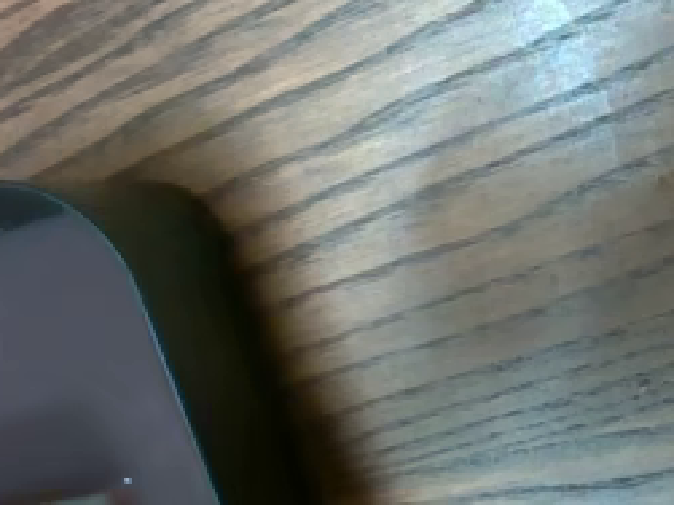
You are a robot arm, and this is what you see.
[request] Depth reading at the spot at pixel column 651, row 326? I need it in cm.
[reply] I'd say 16.6cm.
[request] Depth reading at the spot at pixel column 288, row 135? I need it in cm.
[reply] I'd say 18.4cm.
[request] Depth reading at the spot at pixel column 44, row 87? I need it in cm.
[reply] I'd say 20.2cm.
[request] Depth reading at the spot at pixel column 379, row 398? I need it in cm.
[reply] I'd say 19.2cm.
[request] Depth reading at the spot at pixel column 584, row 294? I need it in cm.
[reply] I'd say 16.9cm.
